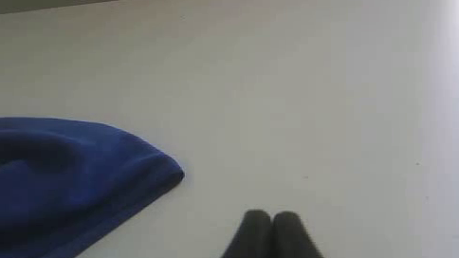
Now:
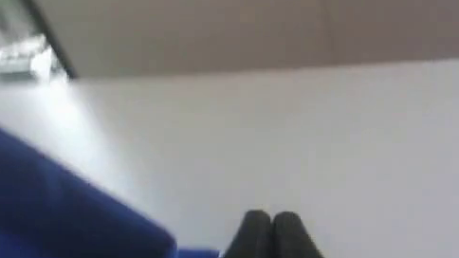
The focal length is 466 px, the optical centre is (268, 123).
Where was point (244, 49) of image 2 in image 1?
[48, 4]
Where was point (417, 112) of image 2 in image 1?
[213, 28]
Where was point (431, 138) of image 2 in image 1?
[223, 45]
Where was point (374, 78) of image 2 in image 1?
[176, 8]
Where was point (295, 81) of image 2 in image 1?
[98, 15]
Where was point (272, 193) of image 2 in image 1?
[71, 102]
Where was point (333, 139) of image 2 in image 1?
[135, 56]
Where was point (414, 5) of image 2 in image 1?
out of view
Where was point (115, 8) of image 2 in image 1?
out of view
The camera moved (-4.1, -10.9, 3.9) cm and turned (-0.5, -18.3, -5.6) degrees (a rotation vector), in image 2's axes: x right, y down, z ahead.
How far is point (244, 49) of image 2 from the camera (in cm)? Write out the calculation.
Match in image 1: (48, 4)
Lens distortion: small
Without the rotation = (48, 4) rotated by (0.5, 18.3, 5.6) degrees = (222, -2)
Parallax in y = -2 - 49 = -51 px
Pixels from centre = -2 - 123 = -125 px
Depth = (focal length * move down - pixels from centre * move ahead) / parallax = (466 * (-10.9) - (-125) * 3.9) / (-51) = (-5079.4 - (-487.5)) / (-51) = -4591.9 / (-51) = 90.0 cm
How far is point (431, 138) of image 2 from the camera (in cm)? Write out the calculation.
Match in image 1: (223, 45)
Lens distortion: small
Without the rotation = (223, 45) rotated by (0.5, 18.3, 5.6) degrees = (382, 42)
Parallax in y = 42 - 138 = -96 px
Pixels from centre = 42 - 123 = -81 px
Depth = (focal length * move down - pixels from centre * move ahead) / parallax = (466 * (-10.9) - (-81) * 3.9) / (-96) = (-5079.4 - (-315.9)) / (-96) = -4763.5 / (-96) = 49.6 cm
